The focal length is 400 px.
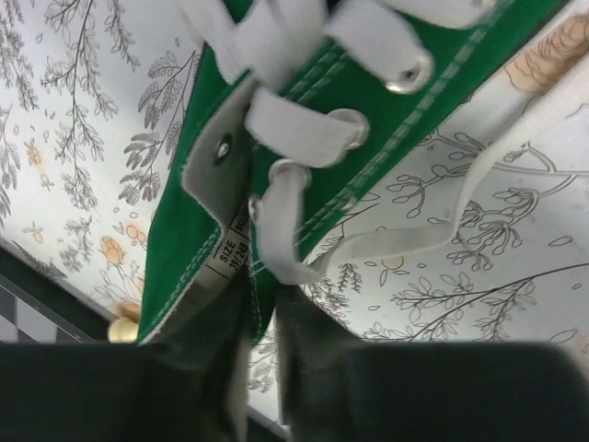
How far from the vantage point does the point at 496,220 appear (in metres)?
0.149

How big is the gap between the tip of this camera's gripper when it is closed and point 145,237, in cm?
9.9

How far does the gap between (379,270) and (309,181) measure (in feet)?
0.273

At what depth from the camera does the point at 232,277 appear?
0.127m

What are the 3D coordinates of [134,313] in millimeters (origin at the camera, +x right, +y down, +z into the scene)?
(-105, 61, 252)

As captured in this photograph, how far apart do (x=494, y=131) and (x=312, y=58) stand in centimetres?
7.3

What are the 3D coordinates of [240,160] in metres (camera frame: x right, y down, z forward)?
(-0.016, -0.017, 0.114)

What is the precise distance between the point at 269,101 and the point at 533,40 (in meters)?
0.083

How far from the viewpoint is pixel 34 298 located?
0.829 ft

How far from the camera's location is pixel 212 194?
0.363 feet

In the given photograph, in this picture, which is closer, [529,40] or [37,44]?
[529,40]

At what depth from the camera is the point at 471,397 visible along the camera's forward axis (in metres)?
0.032

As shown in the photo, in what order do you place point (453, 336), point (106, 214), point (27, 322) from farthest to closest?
point (27, 322) > point (106, 214) > point (453, 336)

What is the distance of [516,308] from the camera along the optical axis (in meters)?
0.162

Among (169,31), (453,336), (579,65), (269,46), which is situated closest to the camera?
(269,46)

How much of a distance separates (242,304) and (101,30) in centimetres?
14.1

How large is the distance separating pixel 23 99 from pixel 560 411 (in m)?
0.249

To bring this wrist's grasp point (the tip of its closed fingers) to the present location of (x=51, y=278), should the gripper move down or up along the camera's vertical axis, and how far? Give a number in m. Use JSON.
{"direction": "down", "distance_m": 0.021}

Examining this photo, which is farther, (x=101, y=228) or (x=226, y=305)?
(x=101, y=228)

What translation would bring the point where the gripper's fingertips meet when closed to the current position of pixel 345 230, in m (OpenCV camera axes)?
(0.033, -0.016, 0.023)

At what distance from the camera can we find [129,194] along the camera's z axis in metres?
0.206

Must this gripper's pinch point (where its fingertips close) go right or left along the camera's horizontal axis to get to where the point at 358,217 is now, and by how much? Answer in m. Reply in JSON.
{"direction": "right", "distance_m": 0.038}

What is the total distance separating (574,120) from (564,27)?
2.7 cm

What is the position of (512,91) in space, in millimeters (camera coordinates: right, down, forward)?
(68, -41, 129)

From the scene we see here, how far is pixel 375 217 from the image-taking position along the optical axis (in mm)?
164

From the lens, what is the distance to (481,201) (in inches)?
5.82

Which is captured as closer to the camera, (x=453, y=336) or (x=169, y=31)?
(x=169, y=31)
